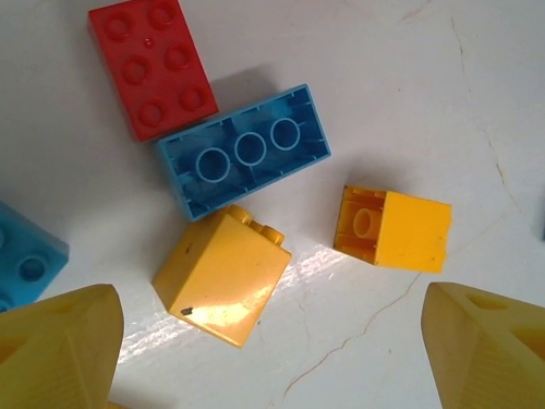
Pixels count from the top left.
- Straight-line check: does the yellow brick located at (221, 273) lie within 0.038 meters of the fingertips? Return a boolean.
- False
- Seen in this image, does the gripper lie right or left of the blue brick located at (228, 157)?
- Right
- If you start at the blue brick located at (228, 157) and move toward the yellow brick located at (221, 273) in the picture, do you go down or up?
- Down
